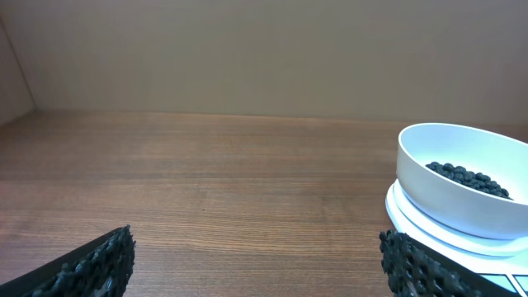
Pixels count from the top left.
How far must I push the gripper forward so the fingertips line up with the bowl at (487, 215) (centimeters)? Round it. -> 12cm
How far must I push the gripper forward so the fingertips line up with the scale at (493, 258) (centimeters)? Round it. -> 12cm
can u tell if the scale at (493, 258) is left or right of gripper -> right
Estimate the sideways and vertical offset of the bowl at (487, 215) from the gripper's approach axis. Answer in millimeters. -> right by 201mm and down by 87mm
